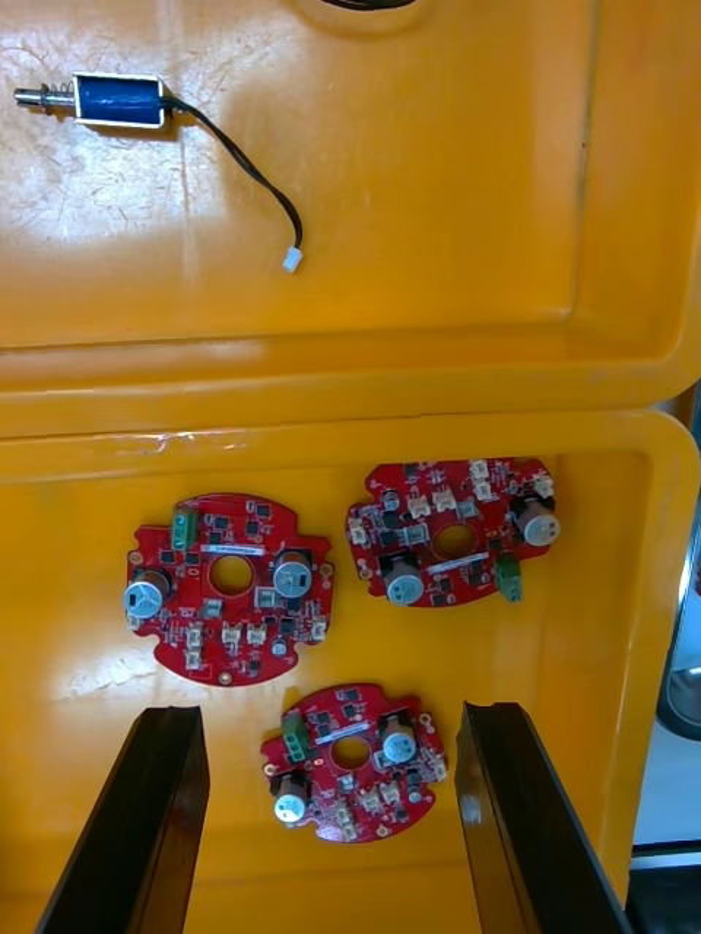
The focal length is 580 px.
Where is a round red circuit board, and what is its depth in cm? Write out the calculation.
Pixel: (193, 628)
Opposite edges: (127, 581), (330, 598)
Span in the image = sqrt((330 - 127)**2 + (598 - 581)**2) = 204 px
Real span ~ 8.8 cm
Distance = focal length * real span / span in the image = 580 * 8.8 / 204 = 25.0 cm
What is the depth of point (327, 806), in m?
0.296
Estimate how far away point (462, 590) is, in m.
0.270
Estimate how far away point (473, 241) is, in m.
0.225
